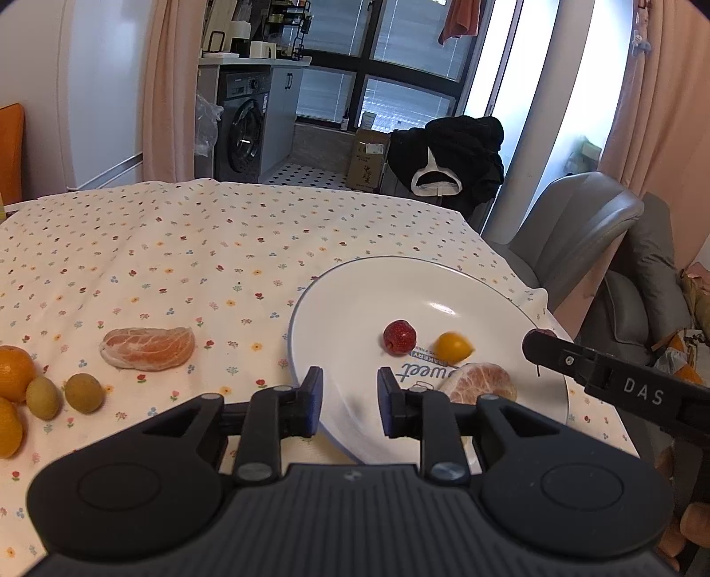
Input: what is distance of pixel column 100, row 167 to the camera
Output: roughly 72.0 centimeters
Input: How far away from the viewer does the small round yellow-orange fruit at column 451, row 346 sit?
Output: roughly 23.9 centimeters
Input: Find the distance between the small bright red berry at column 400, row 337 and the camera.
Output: roughly 23.4 centimeters
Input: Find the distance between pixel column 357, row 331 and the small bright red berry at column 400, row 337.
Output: roughly 3.3 centimeters
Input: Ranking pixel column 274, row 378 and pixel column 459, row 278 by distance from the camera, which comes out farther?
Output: pixel column 459, row 278
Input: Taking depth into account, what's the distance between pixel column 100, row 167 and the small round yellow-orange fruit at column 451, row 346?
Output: roughly 105.1 centimeters
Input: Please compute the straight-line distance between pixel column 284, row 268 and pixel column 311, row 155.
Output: roughly 257.2 centimeters
